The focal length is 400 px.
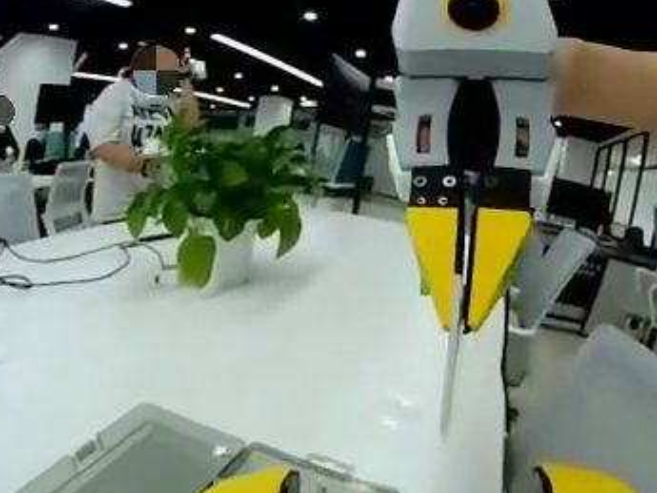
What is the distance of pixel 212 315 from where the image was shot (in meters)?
0.596

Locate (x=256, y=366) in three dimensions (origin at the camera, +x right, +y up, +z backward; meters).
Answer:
(-0.091, -0.141, -0.465)

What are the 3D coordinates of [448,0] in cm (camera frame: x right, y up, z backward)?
(4.5, 10.7, -14.4)

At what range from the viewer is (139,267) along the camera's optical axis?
793 mm

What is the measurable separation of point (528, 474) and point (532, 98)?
0.985ft

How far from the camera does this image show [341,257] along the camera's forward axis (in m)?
1.048

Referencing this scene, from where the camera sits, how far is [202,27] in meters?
4.618

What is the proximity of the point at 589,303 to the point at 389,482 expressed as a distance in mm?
3011

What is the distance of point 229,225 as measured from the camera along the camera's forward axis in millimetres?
673

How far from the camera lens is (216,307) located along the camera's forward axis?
2.061 feet

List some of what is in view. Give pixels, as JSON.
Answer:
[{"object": "clear divider", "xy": [450, 354]}]

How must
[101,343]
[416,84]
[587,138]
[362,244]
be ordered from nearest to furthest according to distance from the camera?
[416,84] < [101,343] < [362,244] < [587,138]

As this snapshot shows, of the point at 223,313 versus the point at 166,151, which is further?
the point at 166,151

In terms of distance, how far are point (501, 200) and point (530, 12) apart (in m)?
0.090

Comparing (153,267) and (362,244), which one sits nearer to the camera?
(153,267)

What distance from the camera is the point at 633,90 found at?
0.749 ft

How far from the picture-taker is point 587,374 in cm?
28.7

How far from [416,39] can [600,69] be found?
0.574ft
